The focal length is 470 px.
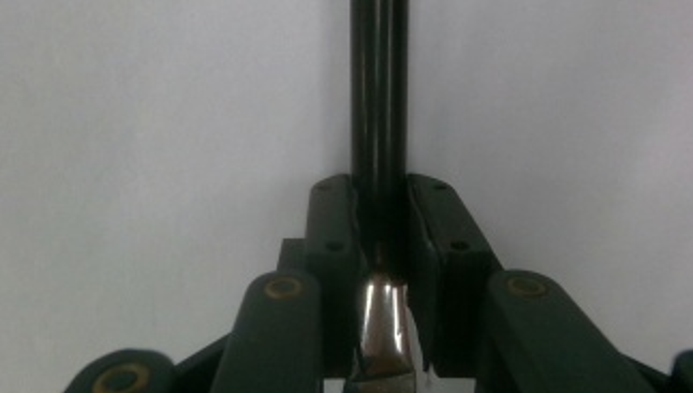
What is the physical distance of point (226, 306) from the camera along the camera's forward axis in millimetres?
110

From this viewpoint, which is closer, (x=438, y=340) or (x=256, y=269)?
(x=438, y=340)

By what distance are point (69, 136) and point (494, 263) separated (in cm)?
9.3

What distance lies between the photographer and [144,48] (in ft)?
0.325

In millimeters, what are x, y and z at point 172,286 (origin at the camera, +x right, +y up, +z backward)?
(-41, -21, -109)

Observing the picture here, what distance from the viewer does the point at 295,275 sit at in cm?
7.2

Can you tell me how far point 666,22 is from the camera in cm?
10.2

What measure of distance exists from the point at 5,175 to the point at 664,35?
0.151m

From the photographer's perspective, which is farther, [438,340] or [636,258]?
[636,258]

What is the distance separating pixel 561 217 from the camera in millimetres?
109

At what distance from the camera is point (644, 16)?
102mm

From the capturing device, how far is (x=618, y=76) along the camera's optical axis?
0.104 meters

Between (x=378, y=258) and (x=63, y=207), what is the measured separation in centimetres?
7.4

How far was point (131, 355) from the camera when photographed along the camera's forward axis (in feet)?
0.198

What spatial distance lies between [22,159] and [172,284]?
44 mm

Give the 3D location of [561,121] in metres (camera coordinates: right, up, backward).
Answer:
(0.048, 0.017, -0.105)

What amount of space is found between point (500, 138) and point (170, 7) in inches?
3.09

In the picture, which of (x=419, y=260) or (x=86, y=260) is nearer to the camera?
(x=419, y=260)

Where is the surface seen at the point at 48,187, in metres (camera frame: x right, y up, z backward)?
(-0.068, 0.002, -0.104)

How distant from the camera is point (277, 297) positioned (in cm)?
6.7
